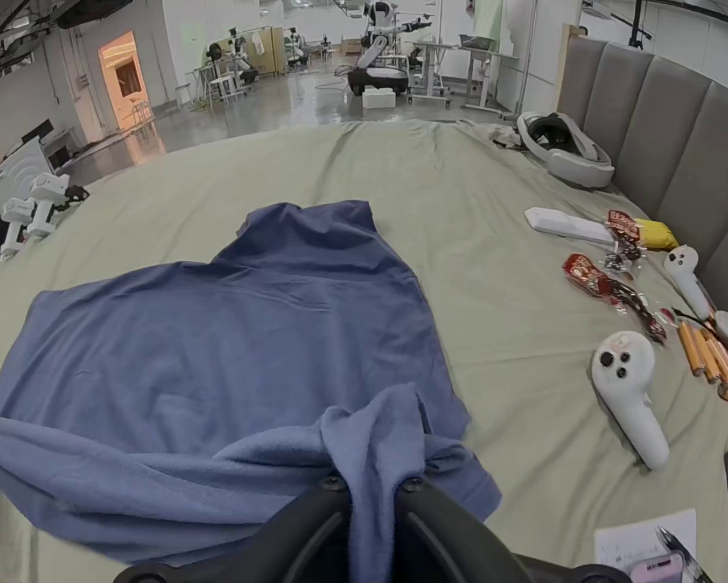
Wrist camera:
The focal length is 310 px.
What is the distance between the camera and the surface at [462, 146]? 620 millimeters
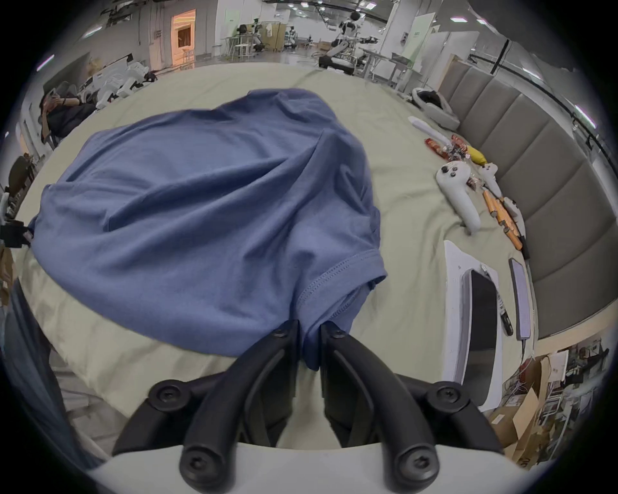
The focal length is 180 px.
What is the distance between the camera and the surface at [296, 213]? 150 millimeters
